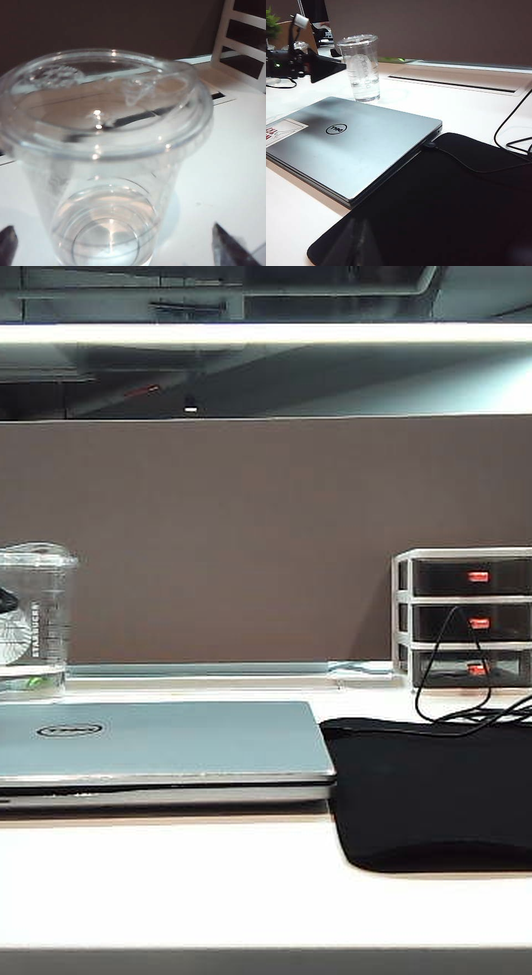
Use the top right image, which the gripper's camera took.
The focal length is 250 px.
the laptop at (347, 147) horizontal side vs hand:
left
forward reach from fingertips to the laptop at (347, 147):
277 mm
